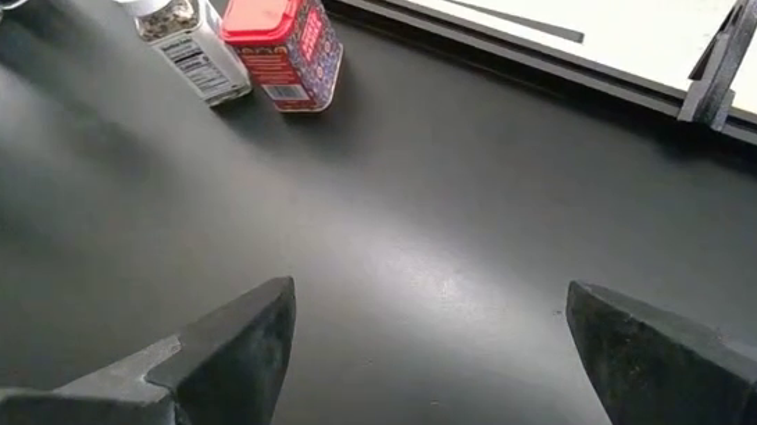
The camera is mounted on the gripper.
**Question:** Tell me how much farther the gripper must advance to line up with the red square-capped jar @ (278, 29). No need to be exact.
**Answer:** about 20 cm

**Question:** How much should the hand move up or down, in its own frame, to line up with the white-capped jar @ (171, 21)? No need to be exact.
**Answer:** up 7 cm

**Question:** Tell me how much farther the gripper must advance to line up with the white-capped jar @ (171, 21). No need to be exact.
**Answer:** about 23 cm

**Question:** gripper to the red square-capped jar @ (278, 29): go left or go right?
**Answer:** left

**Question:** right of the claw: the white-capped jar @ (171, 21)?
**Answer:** nope

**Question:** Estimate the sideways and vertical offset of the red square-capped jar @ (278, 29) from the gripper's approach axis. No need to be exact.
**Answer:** left 8 cm; up 7 cm

